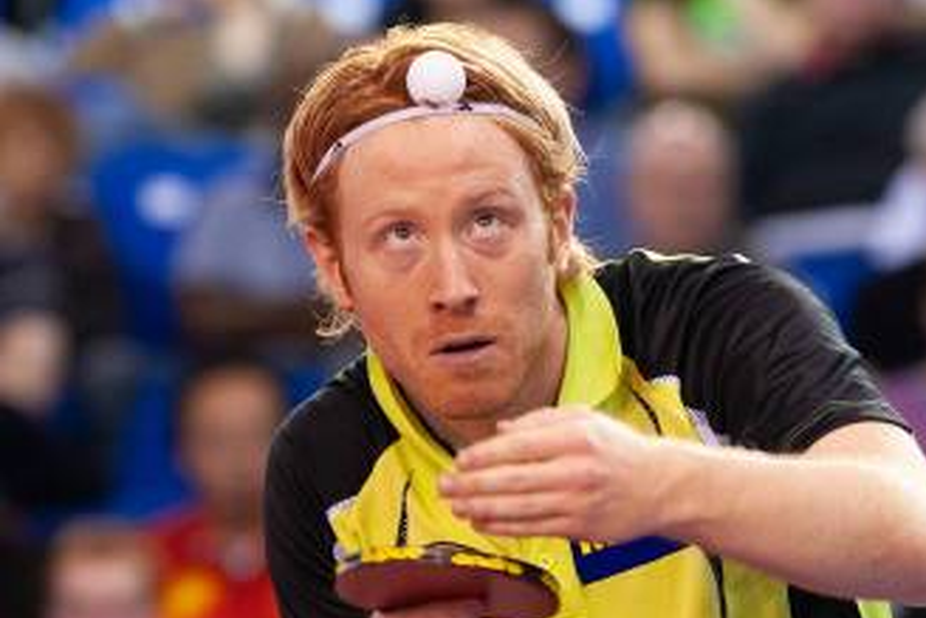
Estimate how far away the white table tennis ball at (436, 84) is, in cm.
587.7
